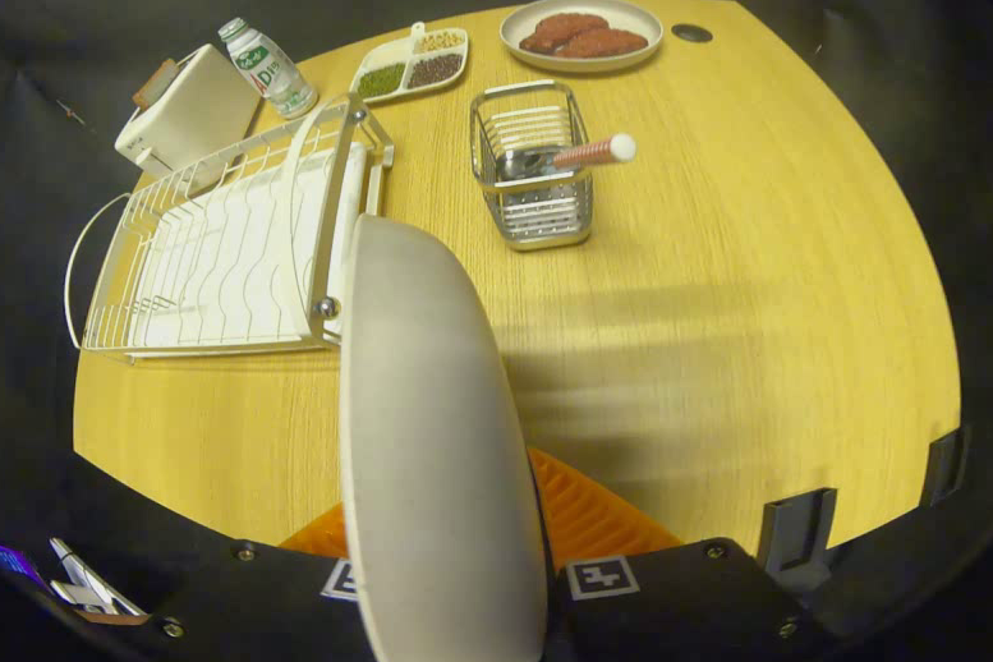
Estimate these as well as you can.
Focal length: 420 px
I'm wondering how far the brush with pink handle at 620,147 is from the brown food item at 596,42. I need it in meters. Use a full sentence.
In the real scene, the brown food item at 596,42 and the brush with pink handle at 620,147 are separated by 0.332 meters, point to point.

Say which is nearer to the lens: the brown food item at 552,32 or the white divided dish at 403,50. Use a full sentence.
Looking at the brown food item at 552,32 and the white divided dish at 403,50, the camera sits closer to the brown food item.

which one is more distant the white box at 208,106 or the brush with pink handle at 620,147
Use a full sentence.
Of the white box at 208,106 and the brush with pink handle at 620,147, the more remote from the camera is the white box.

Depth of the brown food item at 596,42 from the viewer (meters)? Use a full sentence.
Seen from the camera, the brown food item at 596,42 lies at a depth of 0.386 meters.

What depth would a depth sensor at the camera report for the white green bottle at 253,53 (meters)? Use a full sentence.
Looking through the camera, the white green bottle at 253,53 is about 0.372 meters away.

